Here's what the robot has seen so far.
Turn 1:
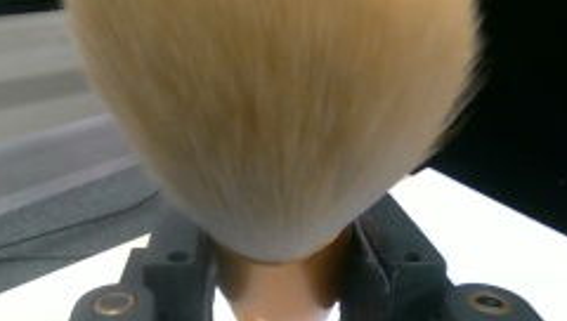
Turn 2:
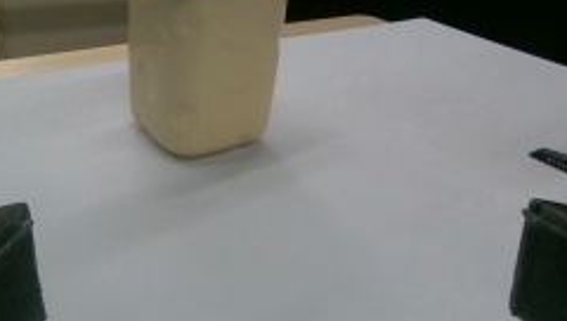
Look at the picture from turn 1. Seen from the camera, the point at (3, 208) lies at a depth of one hundred forty-six centimetres.
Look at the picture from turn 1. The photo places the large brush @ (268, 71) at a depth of six centimetres.
